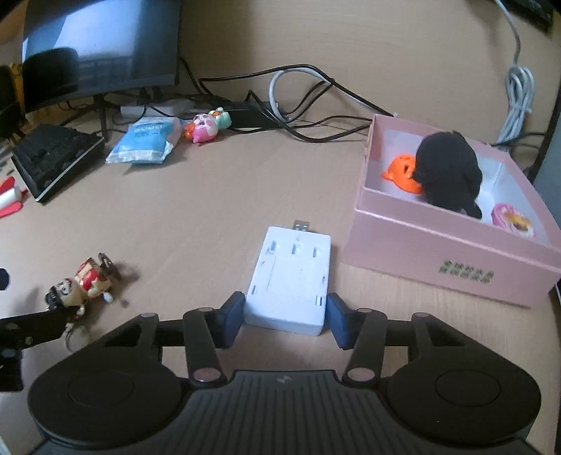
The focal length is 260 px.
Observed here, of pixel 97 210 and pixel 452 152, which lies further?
pixel 97 210

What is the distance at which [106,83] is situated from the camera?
346mm

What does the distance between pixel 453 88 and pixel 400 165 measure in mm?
184

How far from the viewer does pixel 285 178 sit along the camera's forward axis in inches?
11.29

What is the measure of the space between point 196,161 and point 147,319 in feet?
0.888

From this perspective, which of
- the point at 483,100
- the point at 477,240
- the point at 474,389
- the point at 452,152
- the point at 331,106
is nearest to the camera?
the point at 474,389

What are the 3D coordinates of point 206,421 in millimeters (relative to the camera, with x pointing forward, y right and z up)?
(41, -16, -37)

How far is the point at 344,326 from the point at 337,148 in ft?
0.990

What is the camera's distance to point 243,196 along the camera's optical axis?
0.260m

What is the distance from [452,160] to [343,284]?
0.162m

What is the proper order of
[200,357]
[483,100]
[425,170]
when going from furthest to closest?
[483,100], [425,170], [200,357]

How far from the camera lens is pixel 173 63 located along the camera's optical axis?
28.5 centimetres

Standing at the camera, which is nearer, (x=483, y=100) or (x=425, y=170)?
(x=425, y=170)

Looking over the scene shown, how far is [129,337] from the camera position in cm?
7.4

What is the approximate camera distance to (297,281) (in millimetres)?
148

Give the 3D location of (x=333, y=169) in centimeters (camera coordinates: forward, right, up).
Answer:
(30.6, 6.0, 8.4)

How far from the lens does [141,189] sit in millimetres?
267

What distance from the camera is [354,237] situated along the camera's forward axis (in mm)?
182

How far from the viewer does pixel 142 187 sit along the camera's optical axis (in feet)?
0.885

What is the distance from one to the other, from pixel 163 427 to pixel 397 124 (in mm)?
350

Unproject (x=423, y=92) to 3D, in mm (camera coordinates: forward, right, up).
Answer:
(310, 212, 224)

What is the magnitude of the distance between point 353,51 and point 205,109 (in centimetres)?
29.1

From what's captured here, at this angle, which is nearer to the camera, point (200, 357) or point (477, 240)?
point (200, 357)
